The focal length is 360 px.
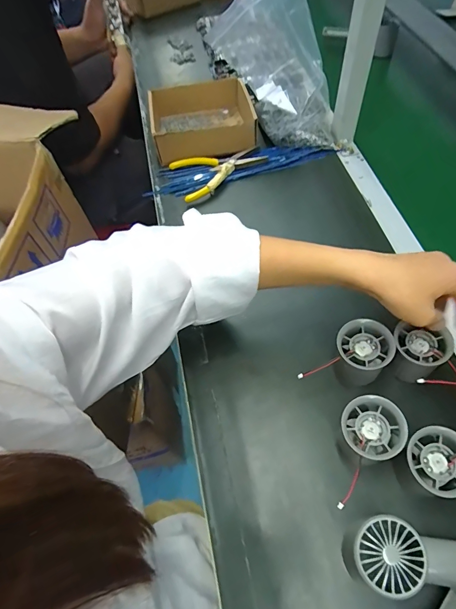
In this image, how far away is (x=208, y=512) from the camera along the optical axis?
0.325 metres

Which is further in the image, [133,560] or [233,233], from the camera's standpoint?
[233,233]

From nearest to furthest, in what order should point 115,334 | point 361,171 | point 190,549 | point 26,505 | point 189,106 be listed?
point 26,505
point 115,334
point 190,549
point 361,171
point 189,106

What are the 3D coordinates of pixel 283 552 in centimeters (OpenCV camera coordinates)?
(4.9, 21.9, 30.2)

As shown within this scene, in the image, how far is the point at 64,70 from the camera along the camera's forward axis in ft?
3.407

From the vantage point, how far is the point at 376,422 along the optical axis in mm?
315

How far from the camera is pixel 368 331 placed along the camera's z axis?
0.361 m

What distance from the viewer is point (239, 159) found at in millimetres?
593

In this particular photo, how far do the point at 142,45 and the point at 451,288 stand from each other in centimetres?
89.5

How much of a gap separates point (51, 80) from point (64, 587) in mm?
1225

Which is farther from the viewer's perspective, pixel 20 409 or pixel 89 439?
pixel 89 439

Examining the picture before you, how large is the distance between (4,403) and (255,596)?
25.2 cm

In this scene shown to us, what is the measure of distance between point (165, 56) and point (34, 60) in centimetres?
39.4

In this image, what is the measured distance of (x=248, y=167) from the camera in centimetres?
58.7

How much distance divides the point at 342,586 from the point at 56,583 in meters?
0.239

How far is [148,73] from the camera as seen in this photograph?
0.830 metres

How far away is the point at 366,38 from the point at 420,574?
60.8cm

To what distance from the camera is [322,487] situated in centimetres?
33.2

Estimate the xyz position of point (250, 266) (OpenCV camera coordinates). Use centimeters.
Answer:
(2.1, -3.2, 32.0)

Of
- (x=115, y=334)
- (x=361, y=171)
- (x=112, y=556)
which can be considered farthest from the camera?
(x=361, y=171)

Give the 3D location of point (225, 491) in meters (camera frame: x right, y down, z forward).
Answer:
(-0.001, 0.178, 0.334)

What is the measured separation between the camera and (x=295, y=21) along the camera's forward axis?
50.0 centimetres

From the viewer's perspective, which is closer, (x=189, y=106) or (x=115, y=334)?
(x=115, y=334)
